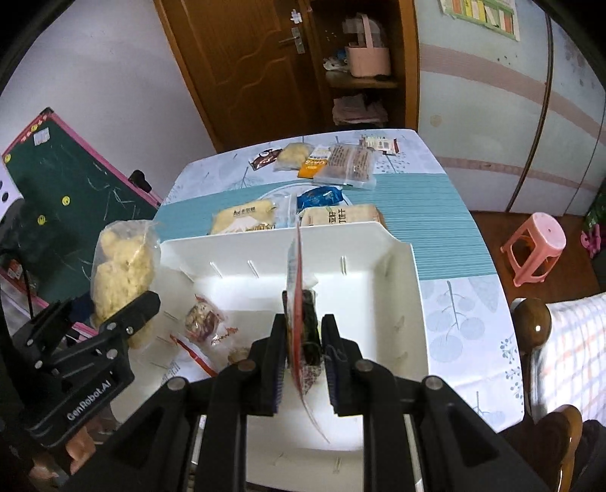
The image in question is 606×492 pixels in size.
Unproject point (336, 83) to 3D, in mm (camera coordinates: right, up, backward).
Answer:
(137, 737, -747)

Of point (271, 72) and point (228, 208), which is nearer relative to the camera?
point (228, 208)

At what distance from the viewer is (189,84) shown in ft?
3.59

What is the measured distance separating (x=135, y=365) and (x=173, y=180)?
126.0 centimetres

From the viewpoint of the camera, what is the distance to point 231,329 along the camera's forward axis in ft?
0.90

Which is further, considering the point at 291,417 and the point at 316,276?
the point at 316,276

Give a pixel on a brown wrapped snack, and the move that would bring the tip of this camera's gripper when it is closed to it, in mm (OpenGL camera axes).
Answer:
(201, 322), offset (-130, -41, -136)

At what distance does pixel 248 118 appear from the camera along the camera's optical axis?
54.46 inches

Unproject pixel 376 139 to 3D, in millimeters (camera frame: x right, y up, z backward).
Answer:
(163, 271, -451)

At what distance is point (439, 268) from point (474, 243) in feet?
0.28

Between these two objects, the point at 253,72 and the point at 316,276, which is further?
the point at 253,72

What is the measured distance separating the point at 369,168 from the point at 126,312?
1.278 feet

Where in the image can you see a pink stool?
(534, 246)

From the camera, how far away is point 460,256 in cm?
27.5

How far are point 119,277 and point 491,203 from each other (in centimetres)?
158.7

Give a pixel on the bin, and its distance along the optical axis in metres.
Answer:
(265,237), 0.257 metres

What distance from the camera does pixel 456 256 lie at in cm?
27.8

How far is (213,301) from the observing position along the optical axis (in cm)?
31.1

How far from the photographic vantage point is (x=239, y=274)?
32.1 cm

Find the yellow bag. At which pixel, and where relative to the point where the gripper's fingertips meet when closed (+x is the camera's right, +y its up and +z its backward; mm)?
(121,265), offset (-129, 33, 3)

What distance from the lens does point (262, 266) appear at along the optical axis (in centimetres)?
30.2
